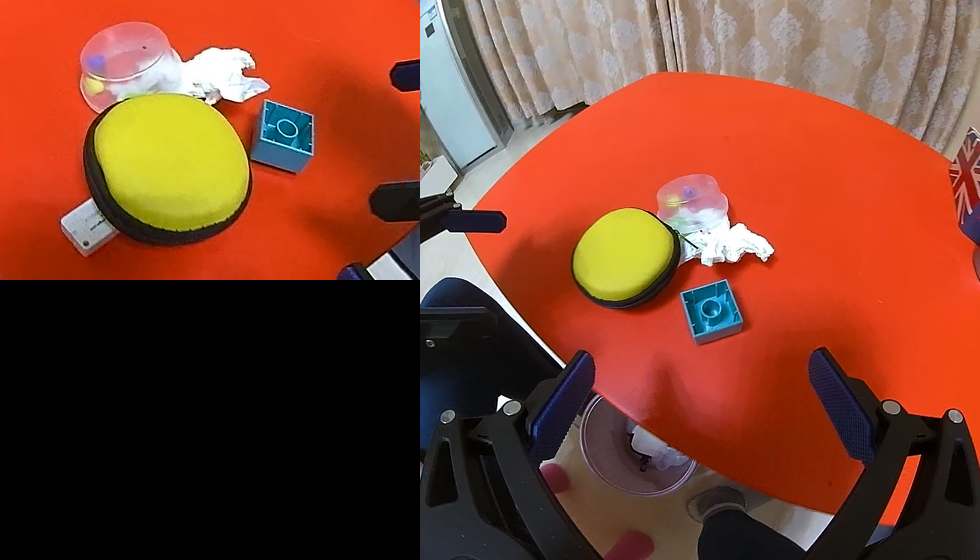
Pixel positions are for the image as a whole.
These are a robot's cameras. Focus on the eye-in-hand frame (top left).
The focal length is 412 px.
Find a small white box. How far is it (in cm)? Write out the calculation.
Location: (87, 227)
Edges: (72, 210), (100, 246)
Size in pixels = sqrt((100 - 72)^2 + (246 - 210)^2) = 46 px
Real size: about 2.1 cm
Distance from the camera = focal length * real size / size in pixels = 412 * 2.1 / 46 = 18.8 cm
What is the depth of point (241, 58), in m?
0.244
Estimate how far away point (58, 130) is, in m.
0.221
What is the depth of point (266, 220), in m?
0.211
